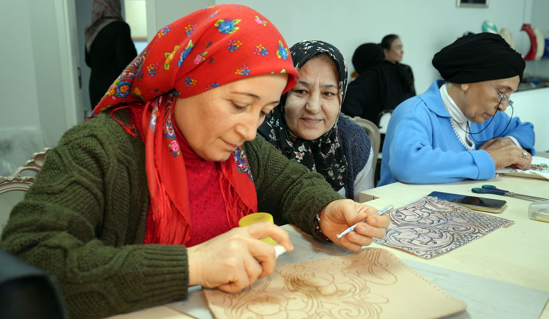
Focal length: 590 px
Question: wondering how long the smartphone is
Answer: Maybe 6.0 in.

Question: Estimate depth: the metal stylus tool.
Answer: The depth is 36.5 in.

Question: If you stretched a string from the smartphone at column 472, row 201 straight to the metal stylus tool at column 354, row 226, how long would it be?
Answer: Roughly 14.9 in in a straight line.

